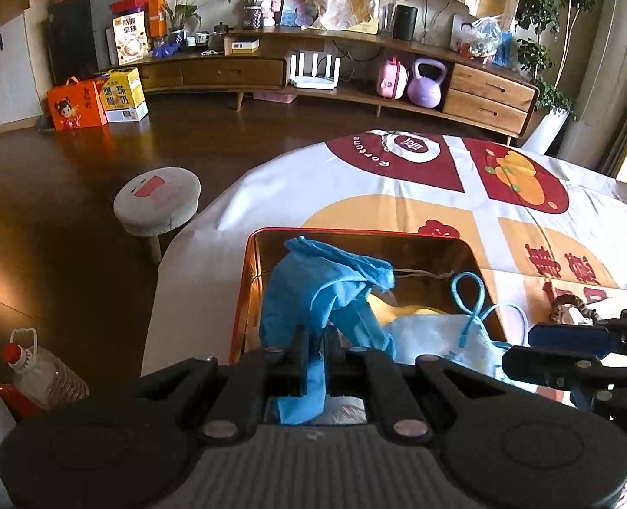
Prompt: How far away from the viewer does the crumpled blue nitrile glove seen at (319, 297) sit?
Response: Close to 15.1cm.

Prompt: Along the viewing direction, how far away is the spot at (325, 81)?
Response: Maybe 157.6cm.

Prompt: Find the real distance, not the image one, between the spot at (283, 489) and the crumpled blue nitrile glove seen at (319, 297).
Response: It's about 10.9cm.

Prompt: For this image, determine the depth of the spot at (283, 489).
Response: Looks like 4.3cm.

Prompt: Guess how far the spot at (292, 359) is from the lens.
Response: Estimated at 10.5cm.

Prompt: The spot at (343, 111) vs the spot at (541, 368), which is nearer the lens?
Response: The spot at (541, 368).

